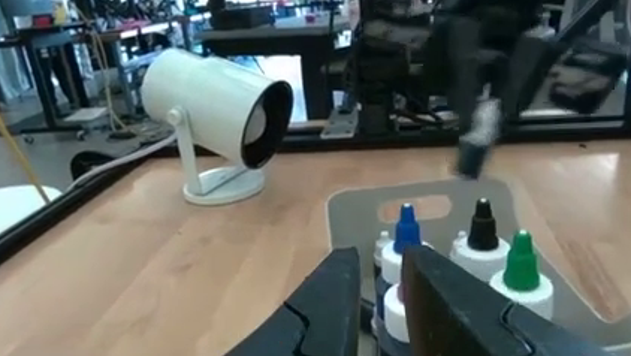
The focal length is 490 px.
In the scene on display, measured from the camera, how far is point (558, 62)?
13.05 inches

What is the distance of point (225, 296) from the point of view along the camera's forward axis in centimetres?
41.3

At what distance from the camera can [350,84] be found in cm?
73.1

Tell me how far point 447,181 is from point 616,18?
450mm

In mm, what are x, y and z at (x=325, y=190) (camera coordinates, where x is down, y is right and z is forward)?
(16, 12, 599)

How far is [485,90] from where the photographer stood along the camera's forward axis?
0.317m

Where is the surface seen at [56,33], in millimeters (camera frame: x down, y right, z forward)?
(-1146, -2058, 3877)

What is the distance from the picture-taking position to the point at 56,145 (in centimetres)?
397.9

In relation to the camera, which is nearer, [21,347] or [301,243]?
[21,347]

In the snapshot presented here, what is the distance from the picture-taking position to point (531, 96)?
12.71 inches

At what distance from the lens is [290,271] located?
1.440 feet

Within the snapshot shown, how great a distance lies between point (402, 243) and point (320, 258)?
20.9cm

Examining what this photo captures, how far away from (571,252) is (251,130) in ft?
1.159

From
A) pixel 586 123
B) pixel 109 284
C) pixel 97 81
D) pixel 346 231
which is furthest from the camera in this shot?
pixel 97 81

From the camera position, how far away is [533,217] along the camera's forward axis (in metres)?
0.484

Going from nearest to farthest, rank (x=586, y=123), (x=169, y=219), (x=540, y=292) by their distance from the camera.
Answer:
1. (x=540, y=292)
2. (x=169, y=219)
3. (x=586, y=123)

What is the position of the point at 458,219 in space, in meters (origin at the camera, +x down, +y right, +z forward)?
(0.033, 0.114, 0.382)

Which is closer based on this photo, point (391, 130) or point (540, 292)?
point (540, 292)

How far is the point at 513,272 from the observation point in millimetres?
213

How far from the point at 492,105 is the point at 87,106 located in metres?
4.793

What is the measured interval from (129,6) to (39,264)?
463.3 cm

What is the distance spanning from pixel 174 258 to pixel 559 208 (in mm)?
398

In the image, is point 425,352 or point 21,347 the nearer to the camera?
point 425,352
